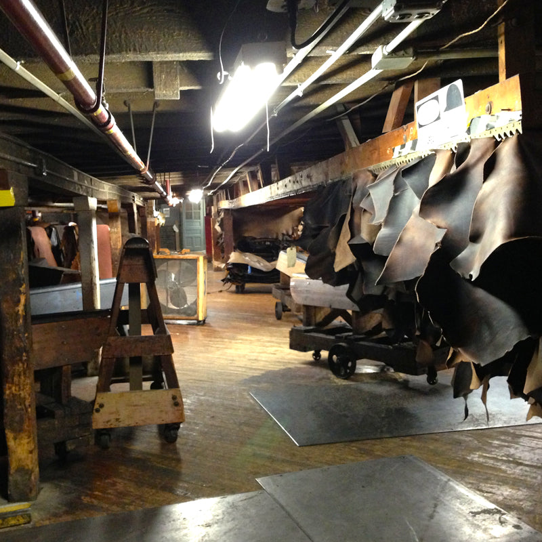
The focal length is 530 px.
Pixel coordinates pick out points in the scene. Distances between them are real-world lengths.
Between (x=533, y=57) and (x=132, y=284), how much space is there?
3184 mm

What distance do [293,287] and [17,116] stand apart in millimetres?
3516

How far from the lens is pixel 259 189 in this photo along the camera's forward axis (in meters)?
9.94

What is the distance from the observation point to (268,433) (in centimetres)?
421

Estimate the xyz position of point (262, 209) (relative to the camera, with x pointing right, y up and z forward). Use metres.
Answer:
(-0.23, 1.66, 14.24)

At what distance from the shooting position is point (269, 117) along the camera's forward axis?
4758 mm

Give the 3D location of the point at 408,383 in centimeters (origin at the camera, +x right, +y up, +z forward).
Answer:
(142, -115, 549)

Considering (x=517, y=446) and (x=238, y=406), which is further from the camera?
(x=238, y=406)

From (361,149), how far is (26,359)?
3.09m

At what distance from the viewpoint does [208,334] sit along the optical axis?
8.21 meters

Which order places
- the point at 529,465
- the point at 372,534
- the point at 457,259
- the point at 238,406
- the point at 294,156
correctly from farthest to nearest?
1. the point at 294,156
2. the point at 238,406
3. the point at 529,465
4. the point at 372,534
5. the point at 457,259

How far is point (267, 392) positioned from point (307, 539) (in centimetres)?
251

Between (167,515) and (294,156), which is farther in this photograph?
(294,156)

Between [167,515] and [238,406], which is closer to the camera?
[167,515]

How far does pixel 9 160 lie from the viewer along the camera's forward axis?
4.64 meters

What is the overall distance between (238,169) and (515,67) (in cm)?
732

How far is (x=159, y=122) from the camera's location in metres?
5.30

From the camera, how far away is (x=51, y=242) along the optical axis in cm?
1149

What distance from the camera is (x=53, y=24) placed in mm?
2955

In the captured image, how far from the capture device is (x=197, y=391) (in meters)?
5.32

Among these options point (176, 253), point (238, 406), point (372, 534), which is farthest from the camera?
point (176, 253)

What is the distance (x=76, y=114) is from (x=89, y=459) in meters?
2.67

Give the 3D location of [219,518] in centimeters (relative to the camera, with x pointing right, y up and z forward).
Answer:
(-29, -138, 298)
